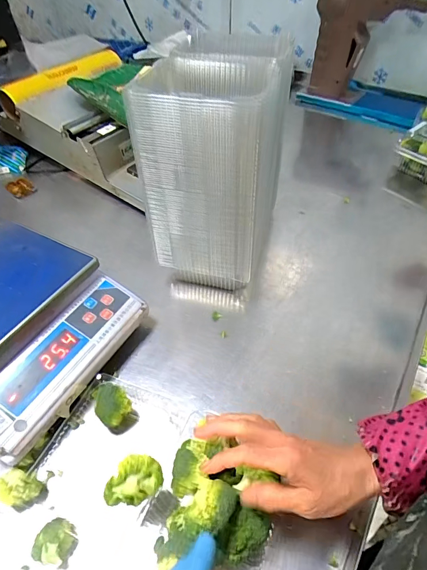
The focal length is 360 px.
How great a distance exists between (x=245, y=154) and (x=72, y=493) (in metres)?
0.467

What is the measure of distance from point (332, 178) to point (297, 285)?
28.17 inches

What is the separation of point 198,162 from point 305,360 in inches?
13.20

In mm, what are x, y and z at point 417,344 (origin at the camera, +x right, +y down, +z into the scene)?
(327, 95, 579)

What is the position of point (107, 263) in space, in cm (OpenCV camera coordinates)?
(-21.5, -4.4, 73.6)

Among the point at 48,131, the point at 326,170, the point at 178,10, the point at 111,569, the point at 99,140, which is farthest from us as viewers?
the point at 178,10

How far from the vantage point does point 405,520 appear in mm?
286

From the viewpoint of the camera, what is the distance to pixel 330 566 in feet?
1.304

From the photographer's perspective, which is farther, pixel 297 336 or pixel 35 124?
pixel 35 124

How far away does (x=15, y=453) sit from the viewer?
43.2 cm

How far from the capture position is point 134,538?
1.358 feet

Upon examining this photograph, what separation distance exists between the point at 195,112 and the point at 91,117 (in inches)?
21.77

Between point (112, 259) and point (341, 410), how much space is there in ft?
1.676

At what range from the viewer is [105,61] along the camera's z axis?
1048 mm

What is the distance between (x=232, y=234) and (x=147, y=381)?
25.3 centimetres

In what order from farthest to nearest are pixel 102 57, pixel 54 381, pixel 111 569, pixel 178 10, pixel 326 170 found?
pixel 178 10 → pixel 326 170 → pixel 102 57 → pixel 54 381 → pixel 111 569

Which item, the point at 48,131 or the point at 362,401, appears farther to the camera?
the point at 48,131

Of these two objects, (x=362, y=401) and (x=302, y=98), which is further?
(x=302, y=98)

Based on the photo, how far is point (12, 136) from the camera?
3.236 feet

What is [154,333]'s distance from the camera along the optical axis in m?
0.598

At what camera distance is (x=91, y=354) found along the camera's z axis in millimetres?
518

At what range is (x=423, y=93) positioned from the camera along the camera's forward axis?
3.927 ft

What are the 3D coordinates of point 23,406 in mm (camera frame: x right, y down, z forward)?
(-243, 156, 462)
